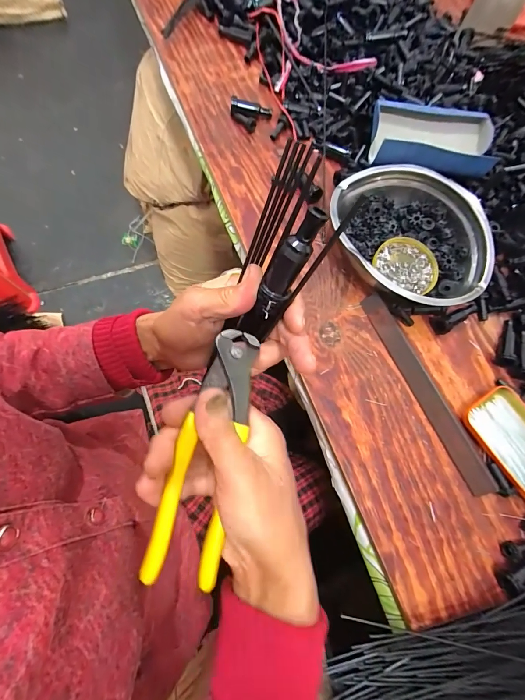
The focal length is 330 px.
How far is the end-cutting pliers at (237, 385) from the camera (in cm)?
21.5
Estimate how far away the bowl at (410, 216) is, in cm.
43.9
